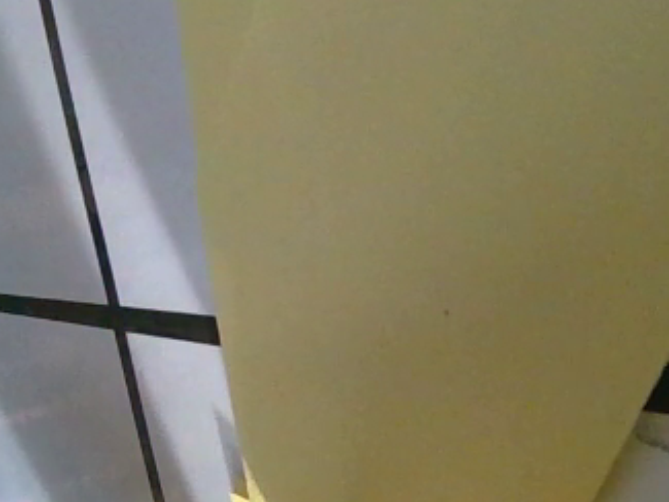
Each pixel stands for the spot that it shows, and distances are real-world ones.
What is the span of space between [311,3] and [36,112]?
0.068 m

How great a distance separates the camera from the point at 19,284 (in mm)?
151

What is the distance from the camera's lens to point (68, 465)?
15.5 centimetres

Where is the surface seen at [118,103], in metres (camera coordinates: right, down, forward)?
(-0.028, -0.019, 0.108)

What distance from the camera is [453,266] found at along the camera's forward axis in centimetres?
7.0

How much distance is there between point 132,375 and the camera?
0.407ft

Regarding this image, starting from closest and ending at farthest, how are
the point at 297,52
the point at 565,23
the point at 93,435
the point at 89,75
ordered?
the point at 565,23 < the point at 297,52 < the point at 89,75 < the point at 93,435

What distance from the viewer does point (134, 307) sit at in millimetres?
118

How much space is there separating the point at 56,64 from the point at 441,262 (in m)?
0.074

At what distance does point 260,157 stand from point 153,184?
0.025 metres

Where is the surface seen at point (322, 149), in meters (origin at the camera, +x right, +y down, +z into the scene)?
(-0.001, -0.010, 0.079)

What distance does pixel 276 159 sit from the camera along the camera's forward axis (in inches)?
3.33

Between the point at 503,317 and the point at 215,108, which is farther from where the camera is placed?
the point at 215,108

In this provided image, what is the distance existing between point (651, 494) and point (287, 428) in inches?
1.76

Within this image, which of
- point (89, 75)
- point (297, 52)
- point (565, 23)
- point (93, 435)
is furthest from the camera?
point (93, 435)

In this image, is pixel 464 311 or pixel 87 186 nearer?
pixel 464 311

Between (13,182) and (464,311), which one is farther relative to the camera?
(13,182)

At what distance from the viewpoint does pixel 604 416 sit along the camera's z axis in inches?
2.46

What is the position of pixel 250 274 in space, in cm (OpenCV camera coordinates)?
(-1.0, 0.3, 9.3)

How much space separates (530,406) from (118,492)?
9.5cm

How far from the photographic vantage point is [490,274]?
0.068 m

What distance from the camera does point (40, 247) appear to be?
0.458 feet

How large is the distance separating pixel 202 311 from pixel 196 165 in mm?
19
